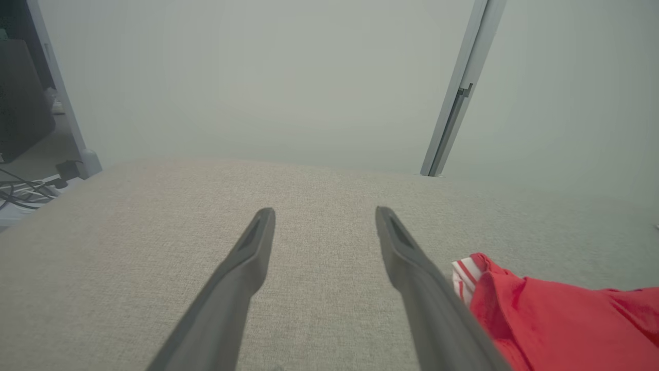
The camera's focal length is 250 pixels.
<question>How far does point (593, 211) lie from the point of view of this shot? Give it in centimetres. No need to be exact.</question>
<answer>Somewhere near 40cm.</answer>
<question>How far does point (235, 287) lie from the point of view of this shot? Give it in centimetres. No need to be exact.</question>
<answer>Somewhere near 7cm.</answer>
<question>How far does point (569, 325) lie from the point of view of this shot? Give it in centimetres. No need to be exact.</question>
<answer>Somewhere near 15cm.</answer>
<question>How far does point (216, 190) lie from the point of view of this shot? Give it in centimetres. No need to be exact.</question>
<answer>Somewhere near 33cm.</answer>
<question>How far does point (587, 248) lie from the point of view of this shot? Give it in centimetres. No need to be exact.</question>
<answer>Somewhere near 30cm.</answer>
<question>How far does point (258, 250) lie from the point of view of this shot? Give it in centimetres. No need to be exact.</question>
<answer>Somewhere near 8cm.</answer>
